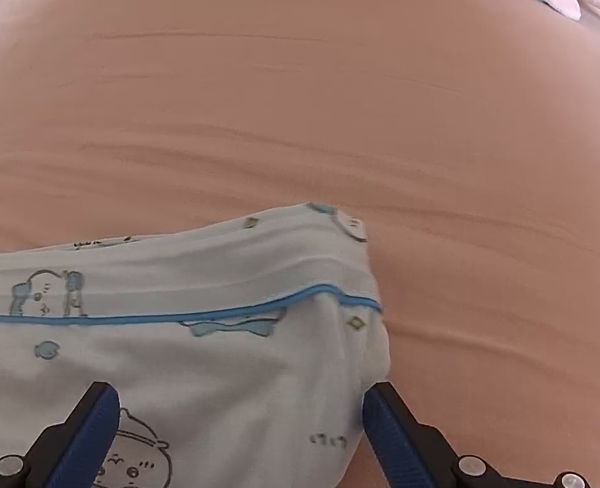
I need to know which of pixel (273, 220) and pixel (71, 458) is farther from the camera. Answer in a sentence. Seen from the camera, of pixel (273, 220) and pixel (71, 458) the further one is pixel (273, 220).
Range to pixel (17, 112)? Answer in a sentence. By my estimate, pixel (17, 112) is 18.3 cm from the camera.
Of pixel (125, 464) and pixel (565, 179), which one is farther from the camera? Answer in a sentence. Measured from the camera, the farther of pixel (565, 179) and pixel (125, 464) is pixel (565, 179).
